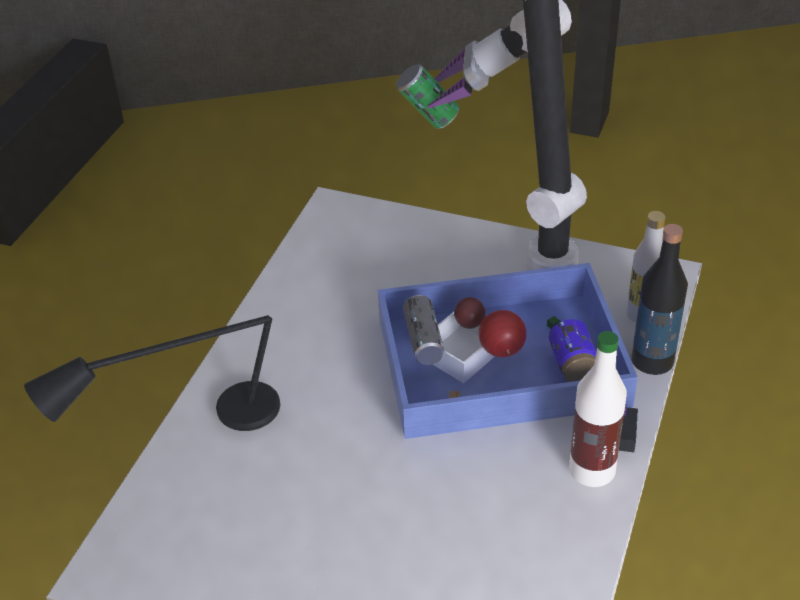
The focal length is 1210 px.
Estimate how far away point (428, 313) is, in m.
2.126
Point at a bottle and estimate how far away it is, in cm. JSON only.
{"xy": [661, 308], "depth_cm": 203.5}
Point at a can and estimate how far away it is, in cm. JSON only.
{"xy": [425, 95], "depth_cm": 233.1}
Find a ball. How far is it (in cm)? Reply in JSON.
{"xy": [469, 312], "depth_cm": 214.0}
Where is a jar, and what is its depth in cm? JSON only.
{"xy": [572, 349], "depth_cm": 209.5}
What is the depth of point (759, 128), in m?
4.298
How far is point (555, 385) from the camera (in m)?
2.028
